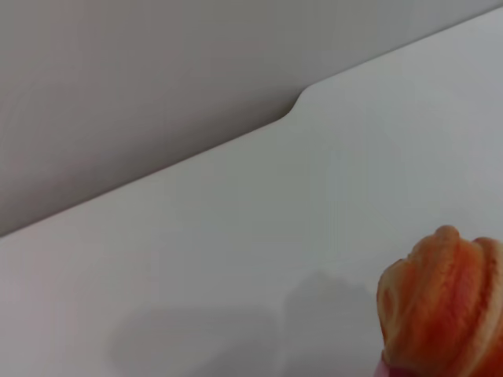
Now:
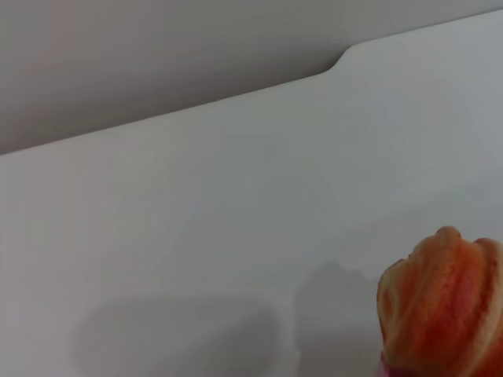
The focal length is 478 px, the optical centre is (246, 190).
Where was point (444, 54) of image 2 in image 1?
[395, 84]
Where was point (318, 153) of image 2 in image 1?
[281, 203]
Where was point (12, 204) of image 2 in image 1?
out of view
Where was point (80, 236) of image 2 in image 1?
[62, 318]
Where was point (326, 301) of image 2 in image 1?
[296, 353]
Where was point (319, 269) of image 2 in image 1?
[287, 321]
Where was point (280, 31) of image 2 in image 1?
[234, 89]
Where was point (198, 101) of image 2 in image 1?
[166, 161]
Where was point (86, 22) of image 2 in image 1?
[46, 117]
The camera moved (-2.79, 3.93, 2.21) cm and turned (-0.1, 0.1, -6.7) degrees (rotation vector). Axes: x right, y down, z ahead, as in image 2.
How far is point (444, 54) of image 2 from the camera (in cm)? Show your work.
Same point in image 1: (395, 84)
Lens distortion: small
Corrected for the turn = (395, 84) rotated by (0.1, -0.1, 6.7) degrees = (406, 101)
Parallax in y = 101 - 54 = 47 px
Pixels from centre = 101 - 190 = -89 px
Depth = (focal length × move down - pixels from centre × move ahead) / parallax = (478 × 3.93 - (-89) × 2.21) / 47 = (1878.54 - (-196.69)) / 47 = 2075.23 / 47 = 44.2 cm
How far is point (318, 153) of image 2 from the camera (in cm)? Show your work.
Same point in image 1: (281, 203)
Lens distortion: small
Corrected for the turn = (281, 203) rotated by (0.1, -0.1, 6.7) degrees = (278, 206)
Parallax in y = 206 - 153 = 53 px
Pixels from centre = 206 - 190 = 16 px
Depth = (focal length × move down - pixels from centre × move ahead) / parallax = (478 × 3.93 - 16 × 2.21) / 53 = (1878.54 - 35.36) / 53 = 1843.18 / 53 = 34.8 cm
